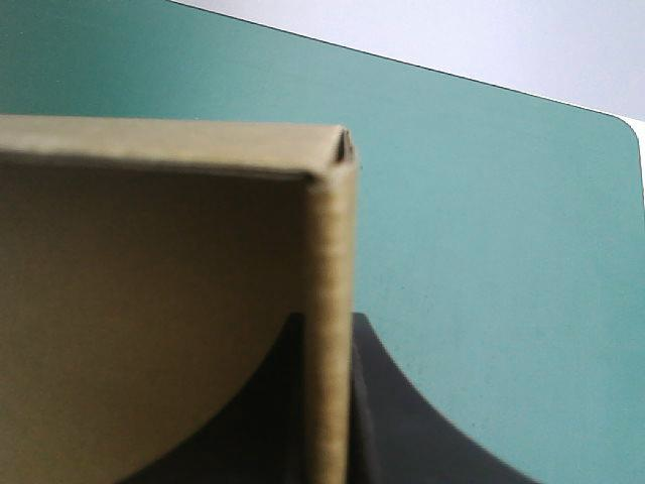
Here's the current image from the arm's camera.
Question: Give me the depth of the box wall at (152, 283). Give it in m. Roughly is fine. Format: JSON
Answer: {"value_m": 0.17}

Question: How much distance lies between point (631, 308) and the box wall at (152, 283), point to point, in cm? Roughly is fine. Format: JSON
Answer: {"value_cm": 48}

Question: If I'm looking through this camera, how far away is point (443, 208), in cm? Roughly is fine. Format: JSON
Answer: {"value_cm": 49}

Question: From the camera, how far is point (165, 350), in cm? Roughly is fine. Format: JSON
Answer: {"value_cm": 17}

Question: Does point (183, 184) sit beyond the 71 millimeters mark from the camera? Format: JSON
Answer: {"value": true}

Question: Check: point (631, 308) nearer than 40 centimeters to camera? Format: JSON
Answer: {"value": false}

